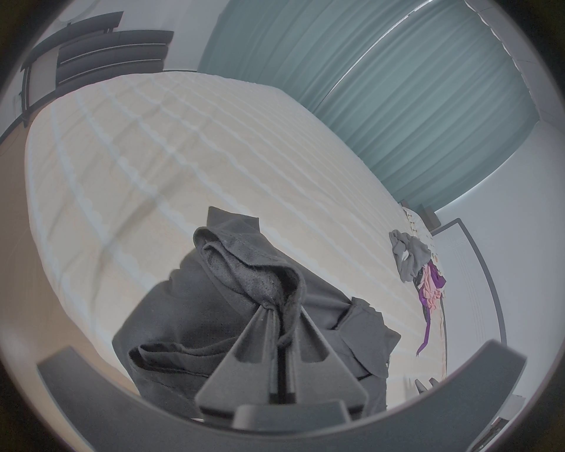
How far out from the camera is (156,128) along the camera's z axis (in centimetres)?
19.9

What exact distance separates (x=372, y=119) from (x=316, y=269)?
1.52 meters

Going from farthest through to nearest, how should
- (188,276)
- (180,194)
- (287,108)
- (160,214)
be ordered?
(287,108) → (180,194) → (160,214) → (188,276)

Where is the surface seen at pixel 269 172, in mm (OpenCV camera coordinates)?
(-27, -111, 309)

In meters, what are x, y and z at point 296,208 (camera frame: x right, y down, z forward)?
(0.028, -0.035, 0.300)

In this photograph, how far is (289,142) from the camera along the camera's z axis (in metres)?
0.45

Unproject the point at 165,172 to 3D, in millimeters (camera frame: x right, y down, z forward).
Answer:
(-168, -77, 181)

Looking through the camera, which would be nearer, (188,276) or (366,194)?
(188,276)

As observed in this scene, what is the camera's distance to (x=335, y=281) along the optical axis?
26.1 cm

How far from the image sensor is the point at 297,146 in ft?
1.54

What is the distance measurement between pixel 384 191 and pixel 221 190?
3.896 ft

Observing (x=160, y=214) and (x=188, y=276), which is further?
(x=160, y=214)

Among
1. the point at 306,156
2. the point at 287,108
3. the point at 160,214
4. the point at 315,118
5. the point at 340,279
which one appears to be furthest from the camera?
the point at 315,118

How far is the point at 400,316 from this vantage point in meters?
0.34

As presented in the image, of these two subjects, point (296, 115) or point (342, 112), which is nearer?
point (296, 115)

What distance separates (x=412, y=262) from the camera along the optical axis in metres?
0.44

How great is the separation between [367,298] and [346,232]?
0.535 ft

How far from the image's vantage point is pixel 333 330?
0.20 m

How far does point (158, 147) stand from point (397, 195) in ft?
6.36

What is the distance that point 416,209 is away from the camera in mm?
1448

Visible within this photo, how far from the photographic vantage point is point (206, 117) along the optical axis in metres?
0.29

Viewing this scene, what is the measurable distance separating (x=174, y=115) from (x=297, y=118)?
63.6 cm

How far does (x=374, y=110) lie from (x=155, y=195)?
1.63 meters
